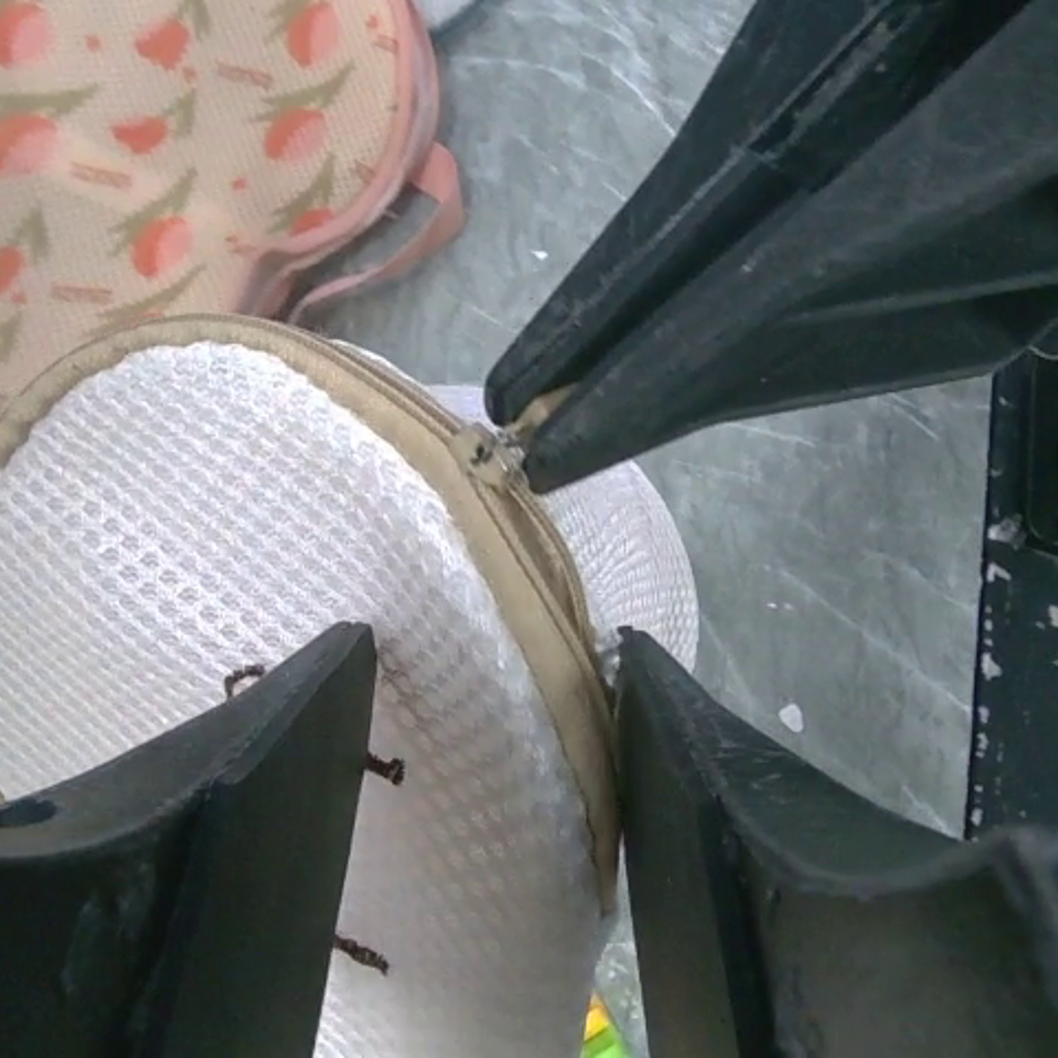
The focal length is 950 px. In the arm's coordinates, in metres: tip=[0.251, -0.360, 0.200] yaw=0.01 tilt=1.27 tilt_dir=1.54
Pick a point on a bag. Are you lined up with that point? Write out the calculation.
Bag: at (102, 164)
Spot straight below the gripper: (492, 646)
Error right in the image ≈ -0.138 m
Error up in the image ≈ 0.225 m
Image right, in the arm's axes = (cos(yaw), sin(yaw)) = (cos(0.01), sin(0.01)) = (1.000, 0.010)
Image up, in the arm's axes = (-sin(yaw), cos(yaw)) = (-0.010, 1.000)
Move = error right × image right + error up × image up = -0.138 × (1.000, 0.010) + 0.225 × (-0.010, 1.000) = (-0.140, 0.224) m
New position = tip + move = (0.251, -0.360) + (-0.140, 0.224) = (0.111, -0.136) m
Distance to move = √((-0.140)² + 0.224²) = 0.264 m
Lined up (within 0.02 m)? 0.264 ≥ 0.02, so no
